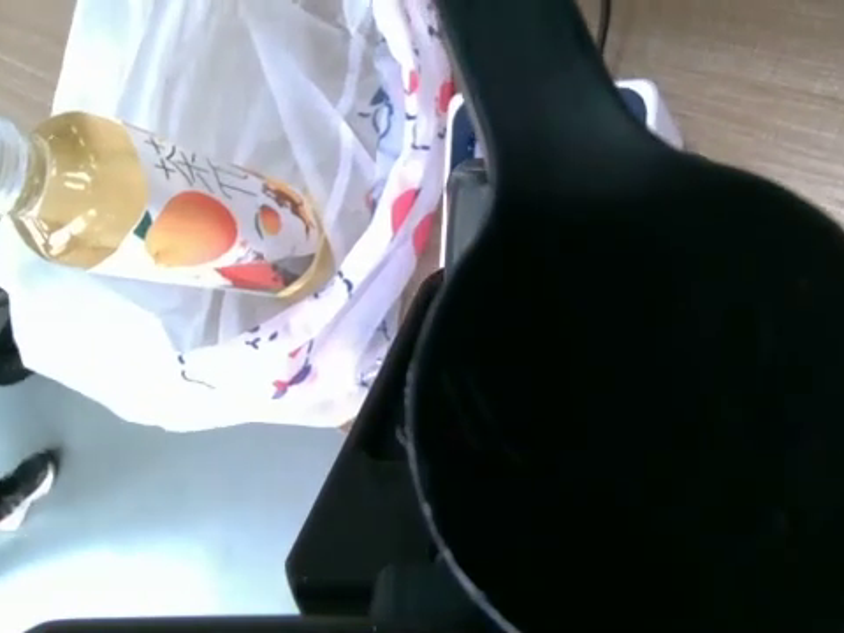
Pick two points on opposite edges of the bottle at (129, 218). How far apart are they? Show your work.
Actual size ≈ 6.7 cm
Opposite edges: (115, 275), (151, 134)
Apparent size = sqrt((151 - 115)^2 + (275 - 134)^2) = 146 px
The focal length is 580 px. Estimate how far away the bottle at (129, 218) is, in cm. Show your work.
Depth = focal length * actual size / apparent size = 580 * 6.7 / 146 = 26.6 cm
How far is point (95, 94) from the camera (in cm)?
34.1
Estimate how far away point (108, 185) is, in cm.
23.8
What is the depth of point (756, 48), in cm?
26.5
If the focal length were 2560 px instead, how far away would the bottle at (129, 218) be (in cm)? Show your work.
Depth = focal length * actual size / apparent size = 2560 * 6.7 / 146 = 117.5 cm
